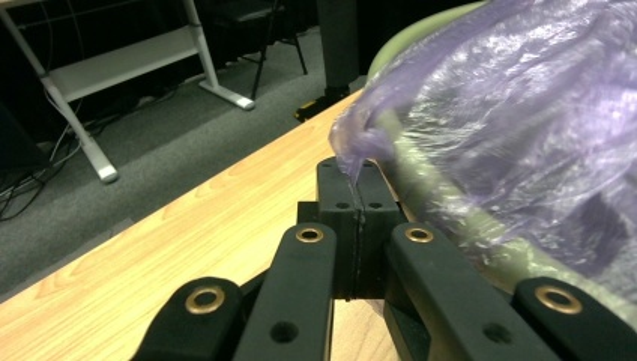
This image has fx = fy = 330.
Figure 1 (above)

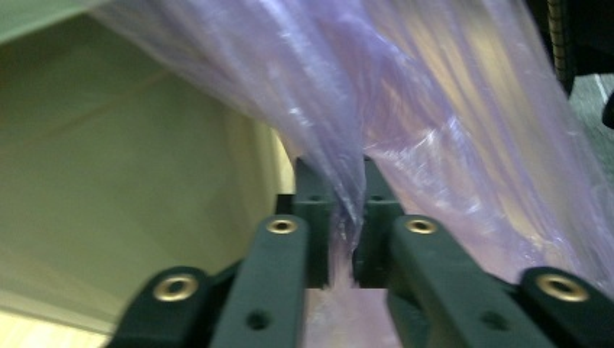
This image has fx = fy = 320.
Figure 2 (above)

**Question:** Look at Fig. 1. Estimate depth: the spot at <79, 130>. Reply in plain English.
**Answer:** The spot at <79, 130> sits about 1.51m away.

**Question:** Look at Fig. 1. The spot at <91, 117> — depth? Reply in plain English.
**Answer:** About 1.70m.

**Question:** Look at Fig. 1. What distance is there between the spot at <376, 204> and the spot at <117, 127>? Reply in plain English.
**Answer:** Roughly 2.01m.

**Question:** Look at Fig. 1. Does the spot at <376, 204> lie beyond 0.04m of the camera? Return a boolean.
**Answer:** true

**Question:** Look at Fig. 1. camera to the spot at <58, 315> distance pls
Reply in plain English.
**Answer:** It's roughly 0.27m from the lens.

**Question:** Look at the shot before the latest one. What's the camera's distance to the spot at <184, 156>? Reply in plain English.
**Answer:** That's 1.51m.

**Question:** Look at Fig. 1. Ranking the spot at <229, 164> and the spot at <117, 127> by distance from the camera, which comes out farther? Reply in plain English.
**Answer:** It would be the spot at <117, 127>.

